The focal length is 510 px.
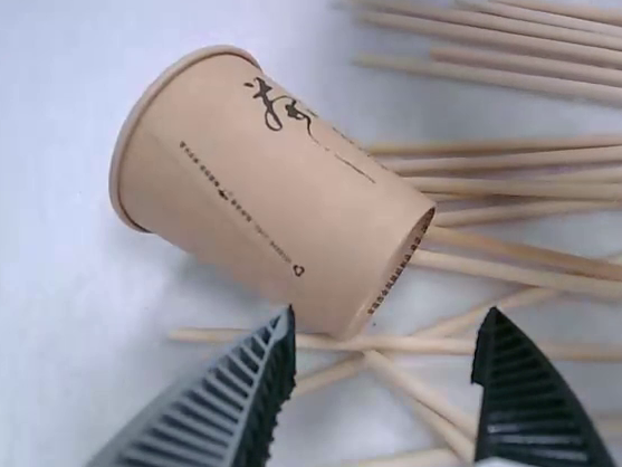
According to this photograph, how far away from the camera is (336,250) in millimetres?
124

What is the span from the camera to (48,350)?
0.646ft

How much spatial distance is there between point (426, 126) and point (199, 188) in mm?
99

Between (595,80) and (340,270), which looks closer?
(340,270)

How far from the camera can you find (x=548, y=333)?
0.160 meters

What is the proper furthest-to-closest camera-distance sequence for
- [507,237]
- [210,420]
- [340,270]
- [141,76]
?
1. [141,76]
2. [507,237]
3. [340,270]
4. [210,420]

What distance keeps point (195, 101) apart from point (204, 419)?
0.262ft

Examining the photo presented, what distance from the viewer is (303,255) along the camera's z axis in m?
0.124

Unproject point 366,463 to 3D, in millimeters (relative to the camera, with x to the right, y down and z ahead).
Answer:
(17, 69, 154)

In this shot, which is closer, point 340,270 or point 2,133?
point 340,270

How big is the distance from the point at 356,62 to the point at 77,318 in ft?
0.495

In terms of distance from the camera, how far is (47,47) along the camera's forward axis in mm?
253

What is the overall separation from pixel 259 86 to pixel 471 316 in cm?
9.7

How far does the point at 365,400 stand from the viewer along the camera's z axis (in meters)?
0.163

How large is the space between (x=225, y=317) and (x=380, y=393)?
61 mm

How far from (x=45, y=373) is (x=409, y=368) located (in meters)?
0.136

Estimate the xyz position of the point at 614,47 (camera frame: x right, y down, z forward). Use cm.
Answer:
(11.0, -6.7, 18.2)

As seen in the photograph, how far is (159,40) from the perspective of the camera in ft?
0.780

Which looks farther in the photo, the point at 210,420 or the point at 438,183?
the point at 438,183

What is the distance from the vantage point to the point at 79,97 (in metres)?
0.237

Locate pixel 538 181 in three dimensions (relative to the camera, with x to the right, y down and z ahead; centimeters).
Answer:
(7.7, -1.8, 17.3)

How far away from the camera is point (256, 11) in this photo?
0.229 meters

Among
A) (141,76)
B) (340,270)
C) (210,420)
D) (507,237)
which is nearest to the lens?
(210,420)
